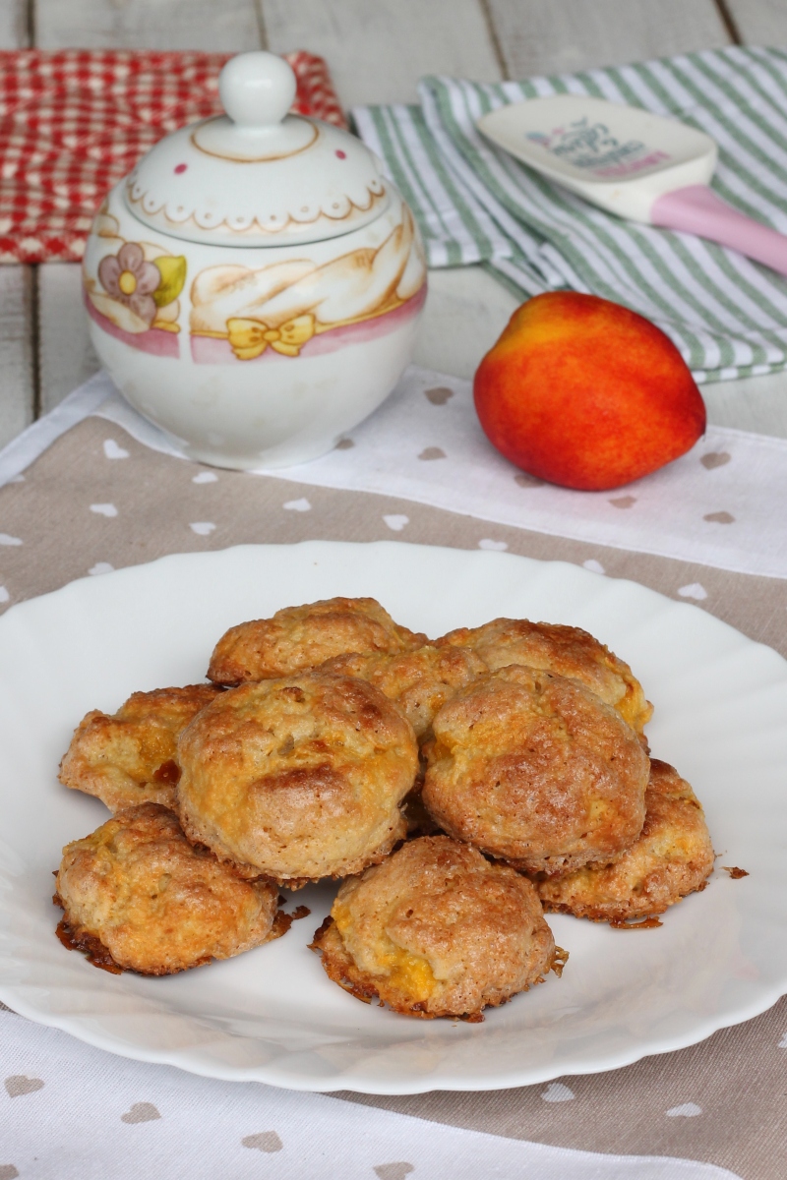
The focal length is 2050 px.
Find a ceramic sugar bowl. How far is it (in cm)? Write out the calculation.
Location: (256, 279)
Edge pixels: (249, 467), (264, 53)
Span in pixels = sqrt((264 - 249)**2 + (467 - 53)**2) = 414 px
Actual span ~ 12.9 cm
Distance from the camera = focal length * actual span / span in pixels = 2050 * 12.9 / 414 = 63.9 cm
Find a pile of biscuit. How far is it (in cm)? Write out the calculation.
Location: (382, 806)
Edge pixels: (65, 849), (693, 796)
Span in pixels = sqrt((693 - 65)**2 + (849 - 796)**2) = 630 px
Actual span ~ 14.7 cm
Distance from the camera = focal length * actual span / span in pixels = 2050 * 14.7 / 630 = 47.8 cm
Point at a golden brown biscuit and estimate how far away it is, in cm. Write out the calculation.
Location: (437, 932)
Edge pixels: (319, 930), (550, 934)
Span in pixels = sqrt((550 - 319)**2 + (934 - 930)**2) = 231 px
Actual span ~ 5.3 cm
Distance from the camera = focal length * actual span / span in pixels = 2050 * 5.3 / 231 = 47.0 cm
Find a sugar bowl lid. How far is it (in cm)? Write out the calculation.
Location: (256, 170)
Edge pixels: (129, 175), (379, 167)
Span in pixels = sqrt((379 - 129)**2 + (175 - 167)**2) = 250 px
Actual span ~ 7.7 cm
Distance from the camera = focal length * actual span / span in pixels = 2050 * 7.7 / 250 = 63.1 cm
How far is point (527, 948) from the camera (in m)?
0.47
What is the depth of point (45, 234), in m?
0.79
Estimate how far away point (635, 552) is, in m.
0.65
